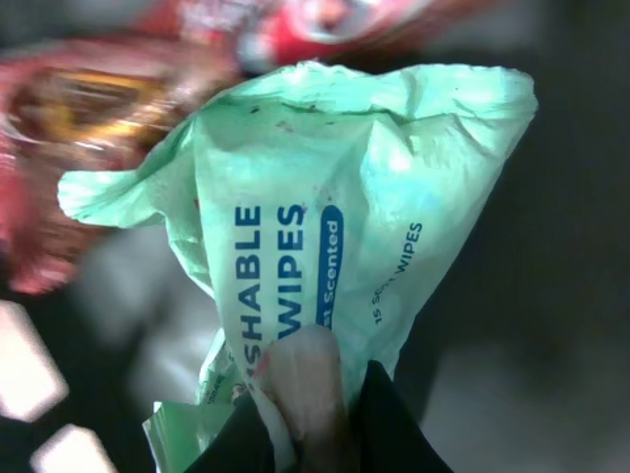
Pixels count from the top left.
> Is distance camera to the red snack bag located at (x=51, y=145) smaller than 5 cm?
Nope
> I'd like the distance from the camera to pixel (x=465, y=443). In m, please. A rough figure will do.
0.11 m
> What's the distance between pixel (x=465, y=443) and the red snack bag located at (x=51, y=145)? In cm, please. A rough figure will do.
12 cm
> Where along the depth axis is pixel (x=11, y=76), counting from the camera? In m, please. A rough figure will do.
0.08 m
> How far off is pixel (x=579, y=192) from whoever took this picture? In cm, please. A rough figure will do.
9 cm
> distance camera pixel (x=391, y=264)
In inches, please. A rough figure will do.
3 in
